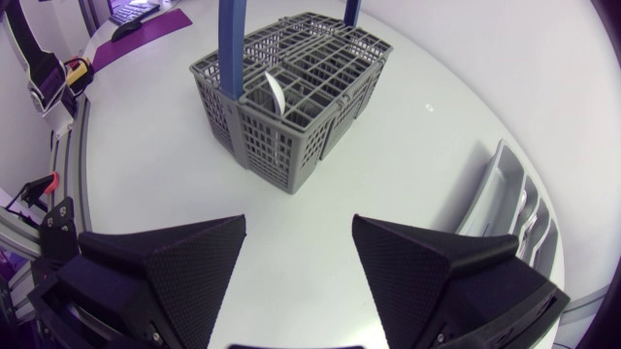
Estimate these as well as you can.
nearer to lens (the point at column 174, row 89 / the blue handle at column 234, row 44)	the blue handle at column 234, row 44
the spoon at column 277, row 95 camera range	17 cm
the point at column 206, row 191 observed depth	25 cm
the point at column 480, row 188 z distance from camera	25 cm
